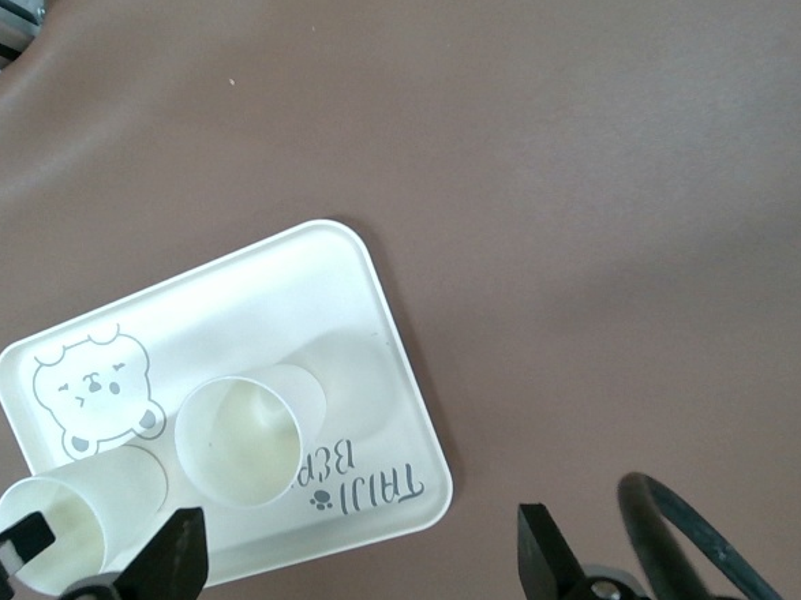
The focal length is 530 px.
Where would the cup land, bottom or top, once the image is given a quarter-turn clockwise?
Top.
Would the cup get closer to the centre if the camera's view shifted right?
No.
